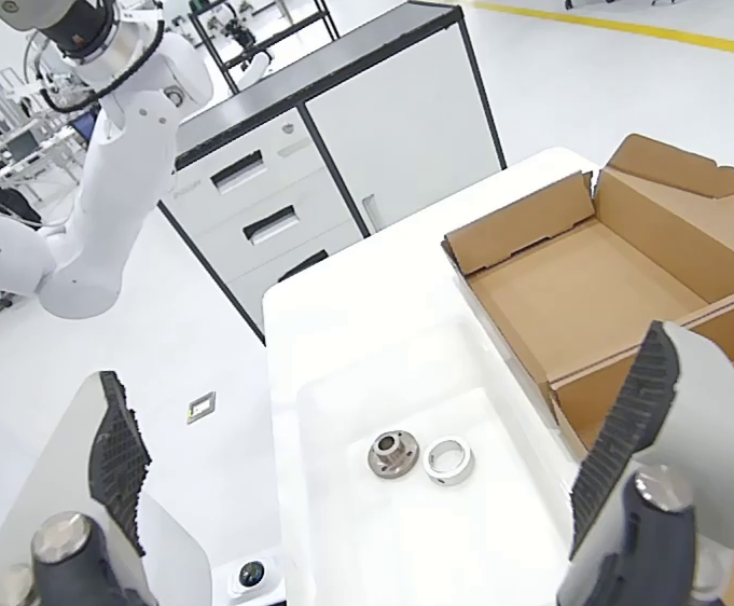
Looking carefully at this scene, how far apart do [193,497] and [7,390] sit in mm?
1928

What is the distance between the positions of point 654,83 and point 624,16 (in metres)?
1.090

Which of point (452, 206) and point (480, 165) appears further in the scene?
point (480, 165)

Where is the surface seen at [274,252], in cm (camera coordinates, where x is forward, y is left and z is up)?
(122.1, 22.5, 11.0)

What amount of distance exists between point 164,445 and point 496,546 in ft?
5.643

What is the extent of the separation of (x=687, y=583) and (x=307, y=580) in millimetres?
477

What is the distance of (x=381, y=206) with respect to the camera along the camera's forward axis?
121.5cm

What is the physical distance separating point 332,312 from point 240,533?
2.961 feet

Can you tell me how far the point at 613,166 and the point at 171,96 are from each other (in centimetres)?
54.2

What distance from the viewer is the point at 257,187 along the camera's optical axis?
1138mm

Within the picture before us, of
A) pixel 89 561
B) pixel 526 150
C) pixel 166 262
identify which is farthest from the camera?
pixel 166 262

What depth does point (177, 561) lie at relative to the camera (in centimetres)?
53.4

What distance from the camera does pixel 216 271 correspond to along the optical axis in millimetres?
1215

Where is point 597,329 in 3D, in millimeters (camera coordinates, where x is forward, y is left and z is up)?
(554, -246, -30)

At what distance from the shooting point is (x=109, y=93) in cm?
49.5

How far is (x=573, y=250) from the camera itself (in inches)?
26.62

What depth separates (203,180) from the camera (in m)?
1.115

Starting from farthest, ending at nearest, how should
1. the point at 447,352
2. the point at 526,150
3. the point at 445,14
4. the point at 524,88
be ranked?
the point at 524,88 → the point at 526,150 → the point at 445,14 → the point at 447,352

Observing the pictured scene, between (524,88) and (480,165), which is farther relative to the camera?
(524,88)

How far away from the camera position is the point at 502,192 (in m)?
0.876

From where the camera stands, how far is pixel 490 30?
408.2 centimetres

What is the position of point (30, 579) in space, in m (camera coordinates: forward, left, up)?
(0.073, 0.049, -0.040)

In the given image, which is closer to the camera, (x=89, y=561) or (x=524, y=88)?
(x=89, y=561)
